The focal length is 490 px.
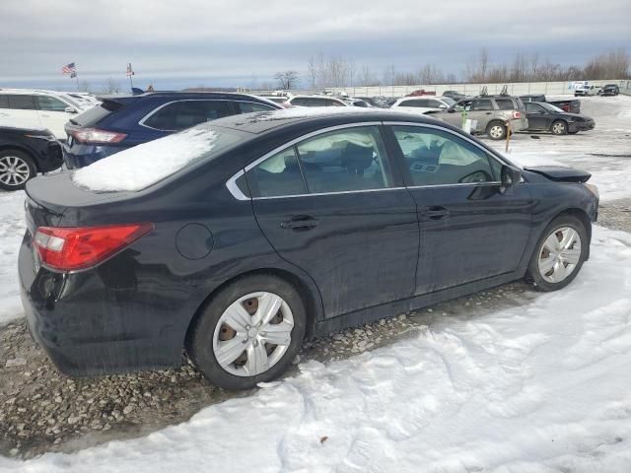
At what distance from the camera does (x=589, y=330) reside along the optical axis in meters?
3.55

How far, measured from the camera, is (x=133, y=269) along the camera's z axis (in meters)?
2.45

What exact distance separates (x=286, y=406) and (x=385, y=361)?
0.78 meters

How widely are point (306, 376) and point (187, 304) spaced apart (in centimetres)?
93

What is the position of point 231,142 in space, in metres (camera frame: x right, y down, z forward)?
(-0.52, -0.58, 2.99)

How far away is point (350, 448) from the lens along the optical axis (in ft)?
7.88

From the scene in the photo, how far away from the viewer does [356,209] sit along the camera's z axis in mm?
3062

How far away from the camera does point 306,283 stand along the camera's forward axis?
2.95m

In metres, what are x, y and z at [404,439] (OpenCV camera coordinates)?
(0.45, 1.03, 2.46)

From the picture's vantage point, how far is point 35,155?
334 inches

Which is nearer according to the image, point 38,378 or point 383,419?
point 383,419

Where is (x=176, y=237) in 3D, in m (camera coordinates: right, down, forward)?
(-0.71, 0.01, 2.52)

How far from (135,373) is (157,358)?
23.7 inches

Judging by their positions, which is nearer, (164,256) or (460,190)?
(164,256)

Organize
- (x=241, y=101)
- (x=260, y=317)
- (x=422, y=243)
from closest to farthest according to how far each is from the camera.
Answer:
(x=260, y=317), (x=422, y=243), (x=241, y=101)

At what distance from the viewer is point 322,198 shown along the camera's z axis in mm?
2982

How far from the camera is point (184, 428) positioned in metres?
2.61

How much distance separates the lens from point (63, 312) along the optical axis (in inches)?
94.7

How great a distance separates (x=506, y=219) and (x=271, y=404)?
2260 mm

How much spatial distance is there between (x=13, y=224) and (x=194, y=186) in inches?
198

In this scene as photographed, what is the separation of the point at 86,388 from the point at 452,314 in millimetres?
2664

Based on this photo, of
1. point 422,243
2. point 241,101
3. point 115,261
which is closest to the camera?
point 115,261

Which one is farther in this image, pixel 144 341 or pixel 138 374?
pixel 138 374
